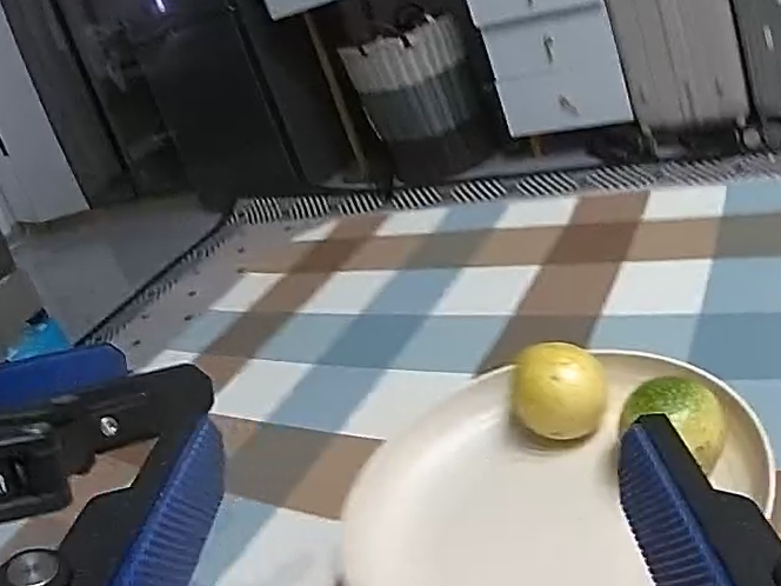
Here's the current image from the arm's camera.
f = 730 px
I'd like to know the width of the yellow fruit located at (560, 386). Around 47 millimeters, I'd say.
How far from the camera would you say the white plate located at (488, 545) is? The depth is 315 millimeters.
